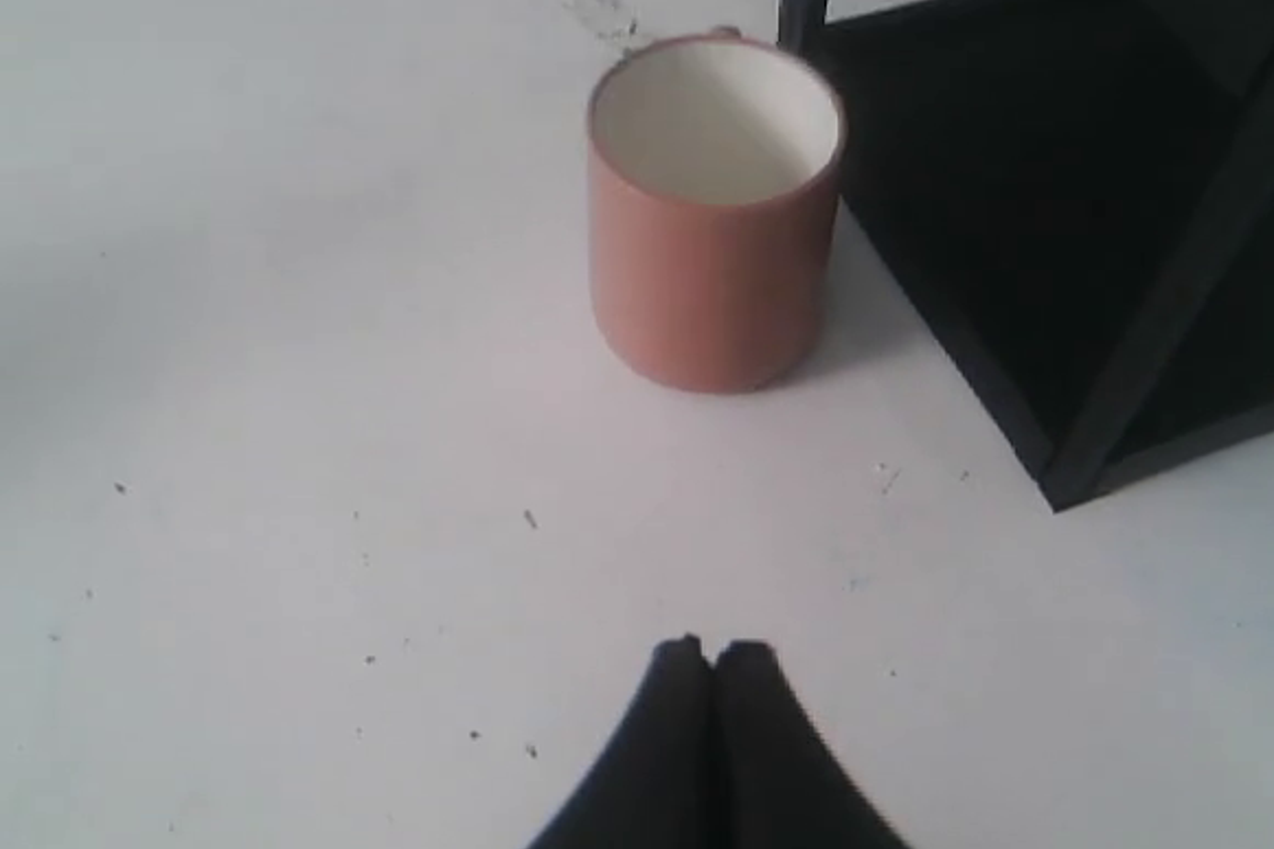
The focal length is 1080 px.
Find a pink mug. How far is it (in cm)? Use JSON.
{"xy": [713, 216], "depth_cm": 31.1}
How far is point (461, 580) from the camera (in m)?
0.34
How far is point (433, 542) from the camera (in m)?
0.35
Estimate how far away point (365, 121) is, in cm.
45.8
